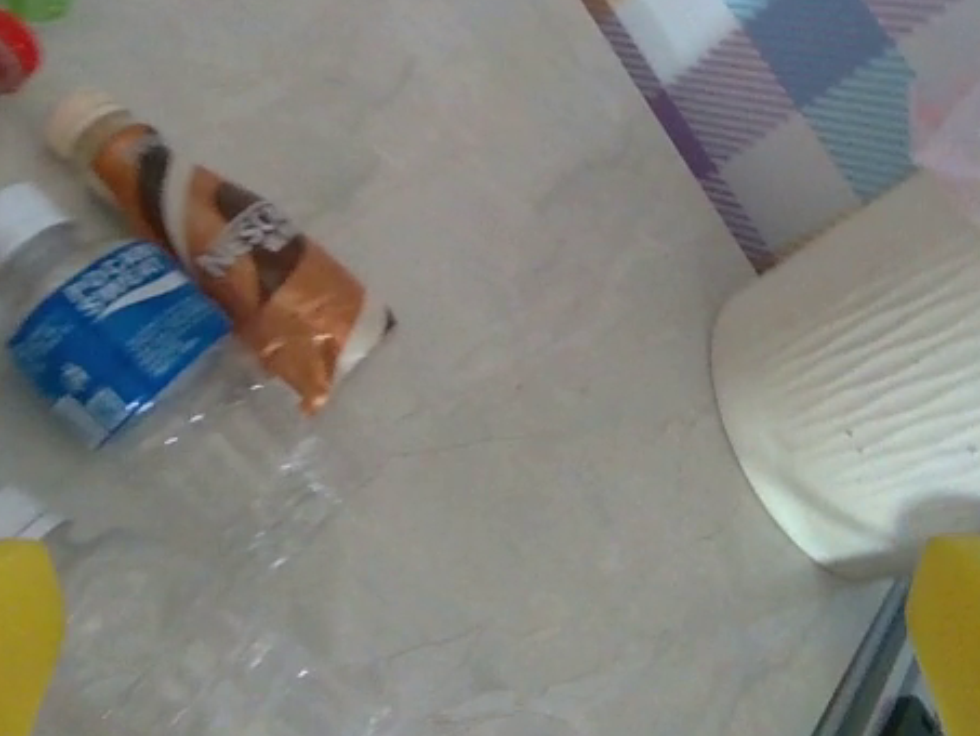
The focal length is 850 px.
Does the straight-line distance between the gripper's fingertips and the brown bottle at (230,260) exceed 10 cm?
Yep.
From the blue-labelled bottle at (117,343), is the gripper toward the left or right edge of the image?
Right.
